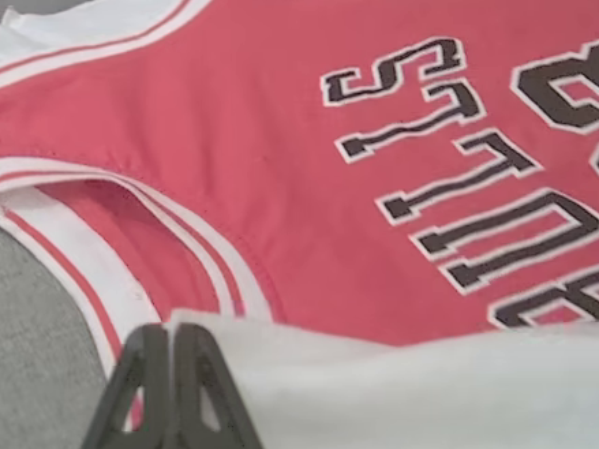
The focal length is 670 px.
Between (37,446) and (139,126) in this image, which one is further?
(139,126)

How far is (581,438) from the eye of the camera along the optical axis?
0.122 m

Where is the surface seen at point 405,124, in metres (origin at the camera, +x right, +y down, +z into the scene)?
(0.039, -0.038, 0.274)

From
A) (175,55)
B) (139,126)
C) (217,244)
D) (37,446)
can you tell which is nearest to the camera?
(37,446)

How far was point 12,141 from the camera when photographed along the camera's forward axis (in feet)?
0.839

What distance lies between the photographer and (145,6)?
32.3 centimetres

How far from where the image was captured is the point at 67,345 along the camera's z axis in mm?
207

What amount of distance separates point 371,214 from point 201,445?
0.175 metres

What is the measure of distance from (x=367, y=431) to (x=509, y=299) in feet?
0.429

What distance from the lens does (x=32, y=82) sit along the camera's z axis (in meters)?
0.277

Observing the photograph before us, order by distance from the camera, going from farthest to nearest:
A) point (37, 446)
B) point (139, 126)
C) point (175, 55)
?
point (175, 55) > point (139, 126) > point (37, 446)

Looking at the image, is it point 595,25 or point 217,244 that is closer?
point 217,244

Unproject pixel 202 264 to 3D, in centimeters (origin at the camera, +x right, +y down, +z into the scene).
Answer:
(-3.3, 1.3, 22.3)

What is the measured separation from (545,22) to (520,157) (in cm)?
9.0

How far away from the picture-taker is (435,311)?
0.222m

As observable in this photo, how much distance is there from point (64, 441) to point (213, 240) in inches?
3.28

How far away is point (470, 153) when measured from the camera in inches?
10.46

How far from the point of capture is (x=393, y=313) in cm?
22.1

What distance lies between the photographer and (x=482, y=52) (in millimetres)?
306

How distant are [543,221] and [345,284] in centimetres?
7.3

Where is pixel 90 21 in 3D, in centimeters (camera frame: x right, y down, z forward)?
(-10.0, -9.8, 31.6)

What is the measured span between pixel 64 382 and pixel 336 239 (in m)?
0.104

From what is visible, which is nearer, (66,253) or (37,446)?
(37,446)
